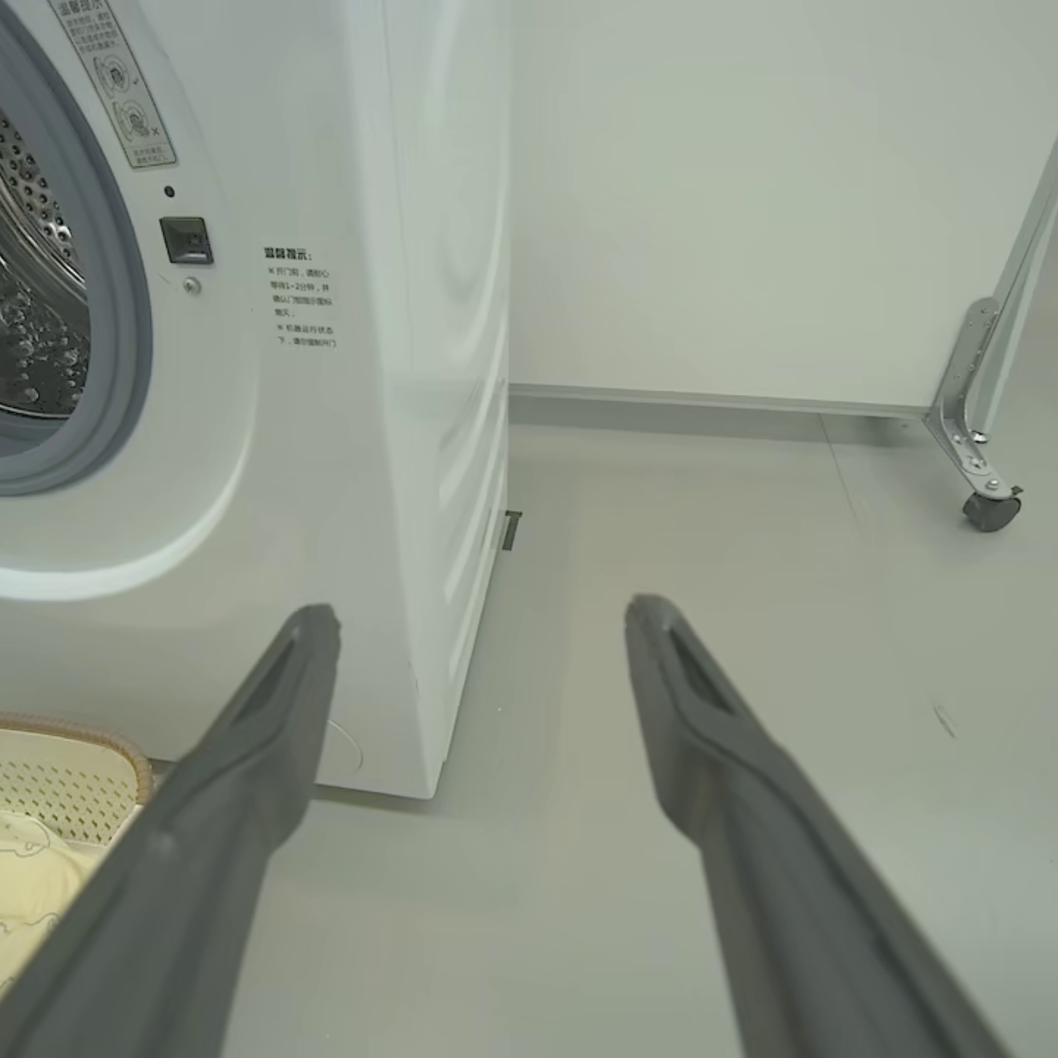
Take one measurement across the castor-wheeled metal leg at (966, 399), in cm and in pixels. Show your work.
True size ≈ 26.5 cm
Endpoints: (959, 329), (980, 531)
Size in pixels = √((980 - 959)² + (531 - 329)²) = 203 px
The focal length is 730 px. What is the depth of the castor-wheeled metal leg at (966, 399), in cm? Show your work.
Distance = focal length · true size / size in pixels = 730 · 26.5 / 203 = 95.3 cm
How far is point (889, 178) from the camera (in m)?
0.832
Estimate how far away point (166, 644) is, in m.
0.520
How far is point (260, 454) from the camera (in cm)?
39.6
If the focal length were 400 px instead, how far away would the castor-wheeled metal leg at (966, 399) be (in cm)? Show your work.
Distance = focal length · true size / size in pixels = 400 · 26.5 / 203 = 52.2 cm
